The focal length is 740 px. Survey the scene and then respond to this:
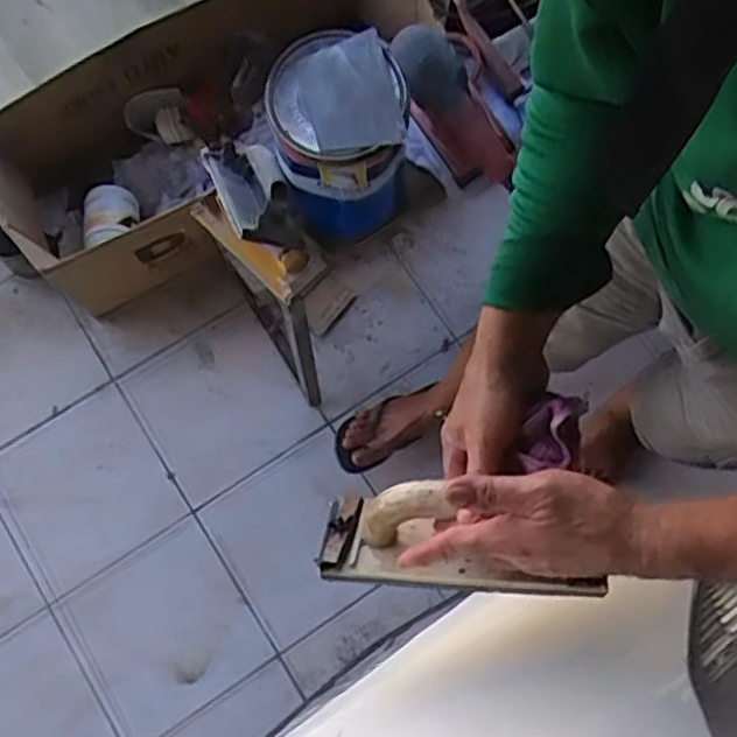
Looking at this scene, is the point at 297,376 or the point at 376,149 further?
the point at 297,376

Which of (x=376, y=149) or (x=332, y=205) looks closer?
(x=376, y=149)

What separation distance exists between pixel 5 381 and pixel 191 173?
55.2cm

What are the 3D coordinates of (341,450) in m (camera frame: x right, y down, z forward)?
(-0.049, 0.148, 1.340)

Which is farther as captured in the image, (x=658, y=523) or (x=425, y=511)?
(x=425, y=511)

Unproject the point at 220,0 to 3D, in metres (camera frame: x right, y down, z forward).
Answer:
(-0.255, -0.636, 1.283)

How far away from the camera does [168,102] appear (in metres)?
1.385

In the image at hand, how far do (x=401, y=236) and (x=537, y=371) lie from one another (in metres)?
0.969

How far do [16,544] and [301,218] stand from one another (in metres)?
0.892

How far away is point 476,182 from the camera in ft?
3.508

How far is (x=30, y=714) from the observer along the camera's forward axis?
1317 millimetres

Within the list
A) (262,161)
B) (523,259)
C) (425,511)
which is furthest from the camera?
(262,161)

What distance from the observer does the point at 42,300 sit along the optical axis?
151.9 centimetres

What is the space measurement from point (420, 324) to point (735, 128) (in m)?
1.159

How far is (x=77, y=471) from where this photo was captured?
1419 millimetres

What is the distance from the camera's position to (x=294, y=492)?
1418 mm

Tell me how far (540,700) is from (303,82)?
2.201ft

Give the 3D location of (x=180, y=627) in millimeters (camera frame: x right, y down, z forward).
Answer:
(-348, 480, 1372)

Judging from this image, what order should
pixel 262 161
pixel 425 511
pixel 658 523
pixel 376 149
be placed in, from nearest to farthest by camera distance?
pixel 658 523 < pixel 425 511 < pixel 376 149 < pixel 262 161

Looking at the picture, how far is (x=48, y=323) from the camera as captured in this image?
148.2cm

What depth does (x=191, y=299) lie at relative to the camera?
1468mm

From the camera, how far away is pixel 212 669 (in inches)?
52.80

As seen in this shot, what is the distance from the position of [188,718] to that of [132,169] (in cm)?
101.7
